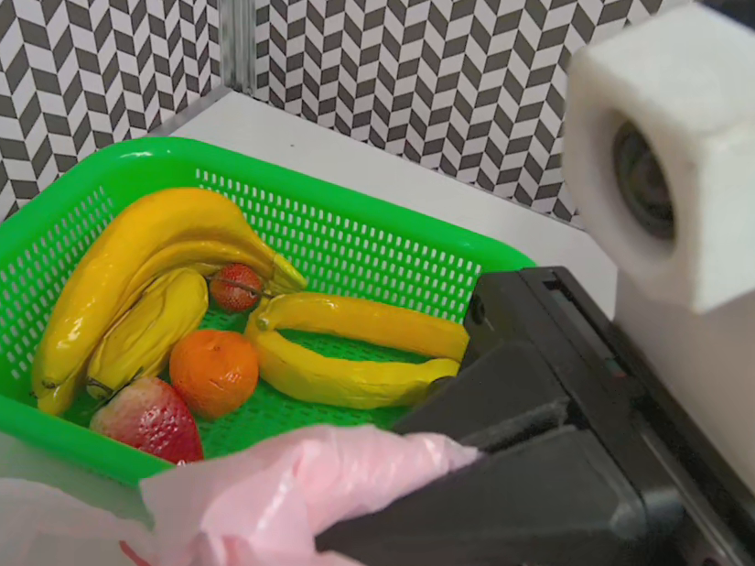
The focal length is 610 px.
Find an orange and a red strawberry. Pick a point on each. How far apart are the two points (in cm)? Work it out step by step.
Orange: at (213, 360), depth ≈ 40.9 cm
Red strawberry: at (146, 417), depth ≈ 36.8 cm
Difference across the image ≈ 4.0 cm
Depth difference = 40.9 − 36.8 = 4.1 cm
Straight-line distance = √(difference across the image² + depth difference²) = √(4.0² + 4.1²) = 5.7 cm
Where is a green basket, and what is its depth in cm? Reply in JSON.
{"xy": [366, 249], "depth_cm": 47.3}
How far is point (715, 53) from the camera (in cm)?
8.1
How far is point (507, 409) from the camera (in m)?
0.127
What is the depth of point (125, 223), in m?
0.401
